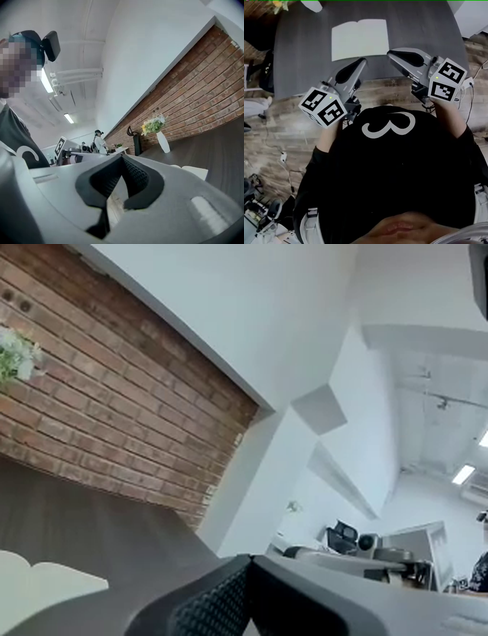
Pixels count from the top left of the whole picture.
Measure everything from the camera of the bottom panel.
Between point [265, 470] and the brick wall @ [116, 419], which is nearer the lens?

brick wall @ [116, 419]

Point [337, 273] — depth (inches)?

45.8

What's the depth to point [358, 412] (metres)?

1.829

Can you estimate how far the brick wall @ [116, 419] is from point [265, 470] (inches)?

26.9

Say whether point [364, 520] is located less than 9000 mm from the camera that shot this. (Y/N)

Y

